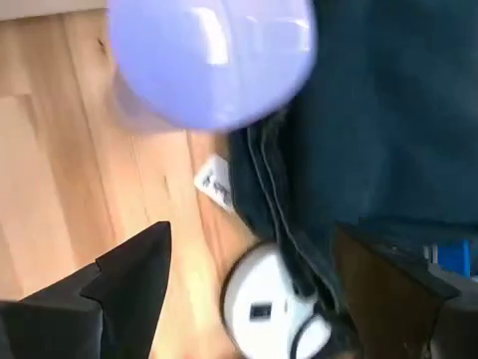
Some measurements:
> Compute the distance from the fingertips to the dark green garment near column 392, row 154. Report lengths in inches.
9.5 inches
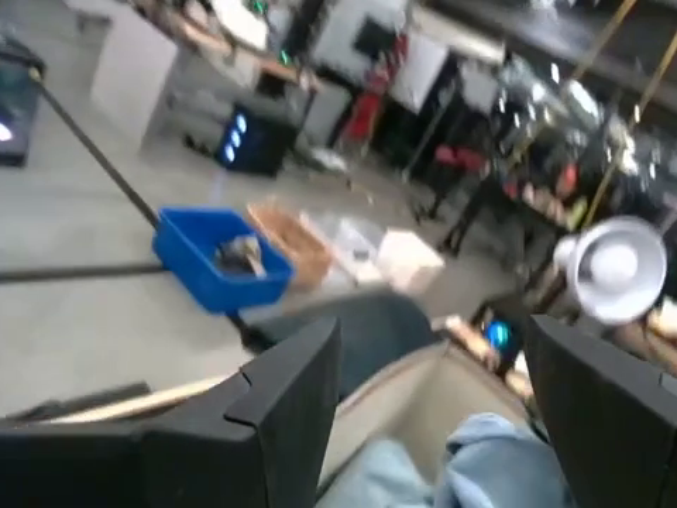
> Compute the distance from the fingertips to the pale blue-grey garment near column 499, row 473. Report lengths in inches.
8.5 inches
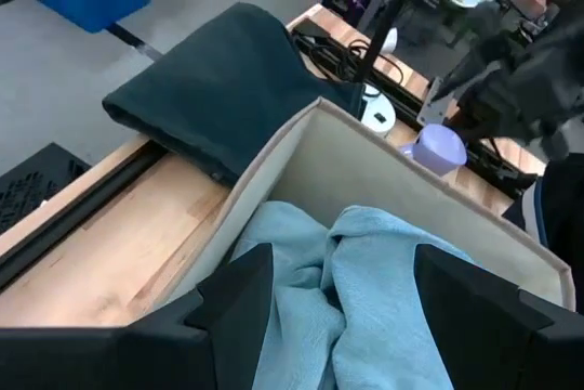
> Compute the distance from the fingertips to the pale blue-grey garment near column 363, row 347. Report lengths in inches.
5.1 inches
